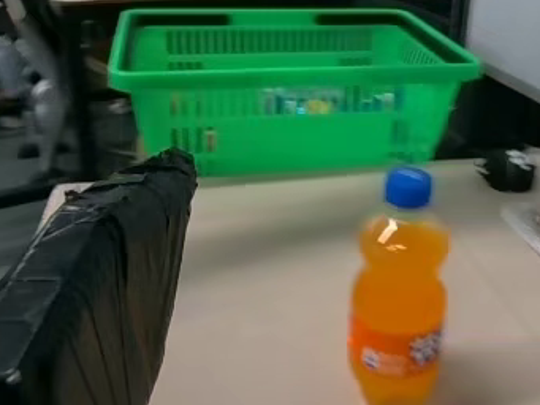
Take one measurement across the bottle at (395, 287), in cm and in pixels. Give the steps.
True size ≈ 5.5 cm
Edges: (354, 285), (446, 291)
Size in the image = √((446 - 354)² + (291 - 285)²) = 92 px
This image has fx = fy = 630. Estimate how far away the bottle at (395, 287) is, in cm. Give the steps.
Distance from the camera = focal length × true size / size in the image = 630 × 5.5 / 92 = 37.7 cm
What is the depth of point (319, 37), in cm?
90.5
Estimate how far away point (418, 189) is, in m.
0.364
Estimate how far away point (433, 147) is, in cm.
75.3
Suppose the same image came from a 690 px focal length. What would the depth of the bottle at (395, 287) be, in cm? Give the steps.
Distance from the camera = focal length × true size / size in the image = 690 × 5.5 / 92 = 41.2 cm
